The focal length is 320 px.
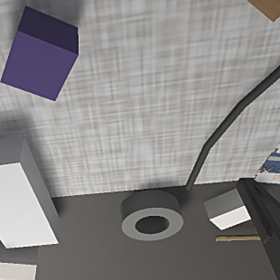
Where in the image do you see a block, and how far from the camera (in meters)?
[41,54], 0.156 meters

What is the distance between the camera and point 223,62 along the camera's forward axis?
0.219m

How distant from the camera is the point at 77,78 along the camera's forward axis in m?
0.208

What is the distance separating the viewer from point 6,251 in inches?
11.77

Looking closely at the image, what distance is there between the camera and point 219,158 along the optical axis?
0.285 m

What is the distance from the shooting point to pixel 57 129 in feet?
0.775

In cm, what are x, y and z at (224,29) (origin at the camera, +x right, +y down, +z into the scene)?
(4.8, -6.6, 20.3)

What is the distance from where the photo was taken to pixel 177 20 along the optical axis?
0.632ft

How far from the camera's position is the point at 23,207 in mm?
253

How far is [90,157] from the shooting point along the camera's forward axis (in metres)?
0.263
